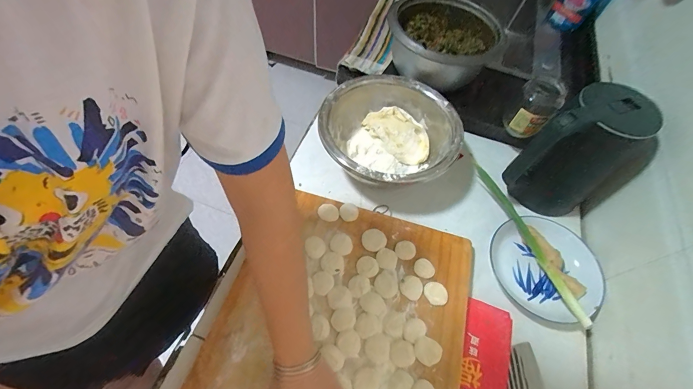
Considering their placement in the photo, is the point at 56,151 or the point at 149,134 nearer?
the point at 56,151

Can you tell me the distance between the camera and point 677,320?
1.508ft

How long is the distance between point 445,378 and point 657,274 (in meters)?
0.353

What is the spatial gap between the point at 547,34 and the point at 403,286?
2.914 ft

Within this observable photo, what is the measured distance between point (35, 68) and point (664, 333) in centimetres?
74.0

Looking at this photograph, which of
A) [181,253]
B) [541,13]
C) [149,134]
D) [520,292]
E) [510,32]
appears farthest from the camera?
[510,32]

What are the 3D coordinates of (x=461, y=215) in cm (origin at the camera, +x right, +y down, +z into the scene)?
(22.2, 4.0, 61.5)

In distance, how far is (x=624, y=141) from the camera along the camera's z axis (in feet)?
1.546

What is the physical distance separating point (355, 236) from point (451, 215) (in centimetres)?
19.7

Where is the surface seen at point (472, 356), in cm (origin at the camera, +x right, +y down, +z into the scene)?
(19.6, 25.3, 49.9)

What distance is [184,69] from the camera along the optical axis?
221mm

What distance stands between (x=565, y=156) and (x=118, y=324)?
0.796 meters

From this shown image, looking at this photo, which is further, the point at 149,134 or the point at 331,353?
the point at 331,353

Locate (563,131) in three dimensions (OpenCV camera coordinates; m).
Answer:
(0.331, -0.097, 0.488)

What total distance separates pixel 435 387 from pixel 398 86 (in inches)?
22.61

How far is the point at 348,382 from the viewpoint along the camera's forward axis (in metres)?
0.447

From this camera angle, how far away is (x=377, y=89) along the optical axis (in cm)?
74.0

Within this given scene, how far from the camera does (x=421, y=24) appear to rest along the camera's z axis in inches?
30.74

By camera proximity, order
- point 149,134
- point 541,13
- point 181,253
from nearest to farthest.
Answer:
point 149,134 < point 181,253 < point 541,13

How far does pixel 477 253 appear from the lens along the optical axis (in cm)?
58.9

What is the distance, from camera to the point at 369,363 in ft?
1.527

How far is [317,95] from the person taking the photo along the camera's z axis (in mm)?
1796

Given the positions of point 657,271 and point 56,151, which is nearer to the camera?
point 56,151
